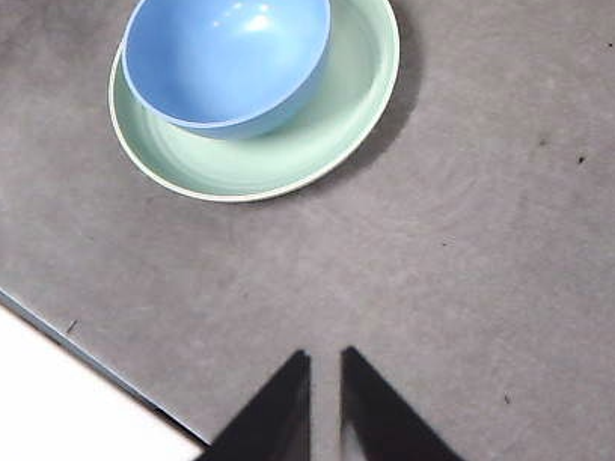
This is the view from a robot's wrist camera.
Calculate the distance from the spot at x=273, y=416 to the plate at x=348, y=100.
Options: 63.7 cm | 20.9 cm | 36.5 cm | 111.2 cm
36.5 cm
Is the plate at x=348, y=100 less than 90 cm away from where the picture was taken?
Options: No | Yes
Yes
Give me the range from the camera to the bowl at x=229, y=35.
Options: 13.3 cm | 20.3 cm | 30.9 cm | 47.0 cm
47.0 cm
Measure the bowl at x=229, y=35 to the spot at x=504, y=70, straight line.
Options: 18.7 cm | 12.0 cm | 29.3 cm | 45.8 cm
18.7 cm
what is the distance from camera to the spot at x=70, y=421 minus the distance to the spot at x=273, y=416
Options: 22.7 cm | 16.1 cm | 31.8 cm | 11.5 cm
31.8 cm
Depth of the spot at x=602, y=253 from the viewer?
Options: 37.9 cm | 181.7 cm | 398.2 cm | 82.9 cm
37.9 cm
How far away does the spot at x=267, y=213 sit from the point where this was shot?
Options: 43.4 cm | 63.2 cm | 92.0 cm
43.4 cm
